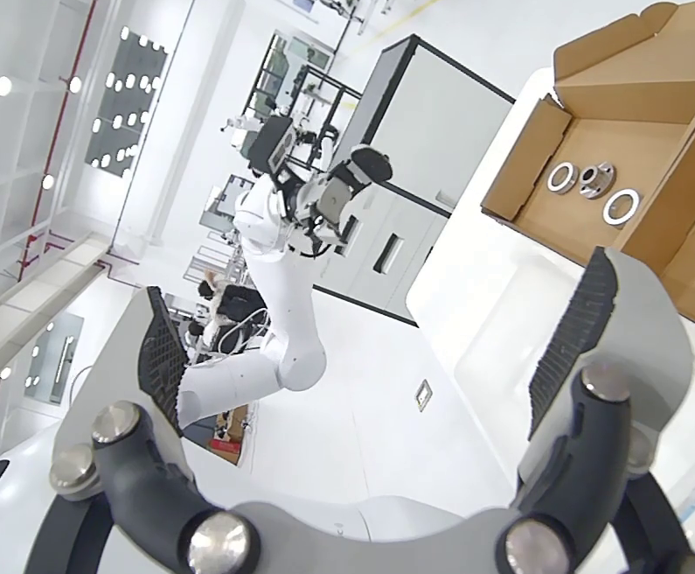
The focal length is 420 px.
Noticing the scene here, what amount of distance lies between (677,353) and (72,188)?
6.94 meters

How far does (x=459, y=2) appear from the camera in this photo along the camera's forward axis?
154.38 inches

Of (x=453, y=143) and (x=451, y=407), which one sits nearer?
(x=453, y=143)

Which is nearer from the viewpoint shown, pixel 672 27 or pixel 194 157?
pixel 672 27

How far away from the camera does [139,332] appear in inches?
4.18

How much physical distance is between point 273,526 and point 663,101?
2.009 feet

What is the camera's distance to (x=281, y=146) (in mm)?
497

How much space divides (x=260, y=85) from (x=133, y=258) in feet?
9.79

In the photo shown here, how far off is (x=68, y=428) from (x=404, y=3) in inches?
248.39

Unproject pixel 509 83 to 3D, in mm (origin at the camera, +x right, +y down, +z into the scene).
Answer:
(994, -1288, 2498)

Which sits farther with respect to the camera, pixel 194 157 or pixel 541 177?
pixel 194 157

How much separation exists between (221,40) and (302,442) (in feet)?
16.54

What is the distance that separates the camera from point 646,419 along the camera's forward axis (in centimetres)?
7.3

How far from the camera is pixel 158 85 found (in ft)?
17.99

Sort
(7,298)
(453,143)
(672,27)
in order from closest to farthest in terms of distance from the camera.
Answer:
(672,27), (453,143), (7,298)

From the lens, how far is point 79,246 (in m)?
6.03

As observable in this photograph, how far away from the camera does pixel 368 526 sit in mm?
549

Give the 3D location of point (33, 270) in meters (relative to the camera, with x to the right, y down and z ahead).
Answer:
(-4.143, -0.214, 5.703)

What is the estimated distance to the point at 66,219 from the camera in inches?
232.58

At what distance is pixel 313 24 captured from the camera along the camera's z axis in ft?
17.98

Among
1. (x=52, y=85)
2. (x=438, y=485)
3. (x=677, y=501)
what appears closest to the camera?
(x=677, y=501)

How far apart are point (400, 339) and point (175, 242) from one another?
4191mm

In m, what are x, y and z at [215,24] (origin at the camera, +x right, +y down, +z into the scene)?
(-1.781, -3.429, 5.371)
